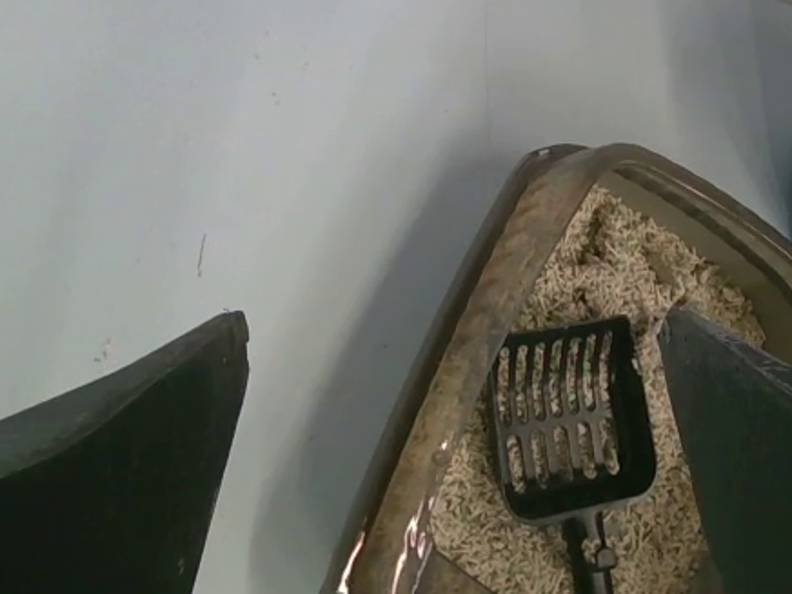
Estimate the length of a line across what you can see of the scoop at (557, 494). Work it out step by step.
Real size ≈ 9.4 cm
Edges: (506, 502), (652, 480)
Apparent size = sqrt((652 - 506)^2 + (502 - 480)^2) = 148 px
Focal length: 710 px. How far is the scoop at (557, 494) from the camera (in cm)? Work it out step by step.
Distance = focal length * real size / apparent size = 710 * 9.4 / 148 = 45.1 cm
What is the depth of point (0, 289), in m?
0.373
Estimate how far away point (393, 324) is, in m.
0.452
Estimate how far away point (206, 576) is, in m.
0.362
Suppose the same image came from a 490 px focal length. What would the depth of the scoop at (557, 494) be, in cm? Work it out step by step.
Distance = focal length * real size / apparent size = 490 * 9.4 / 148 = 31.1 cm
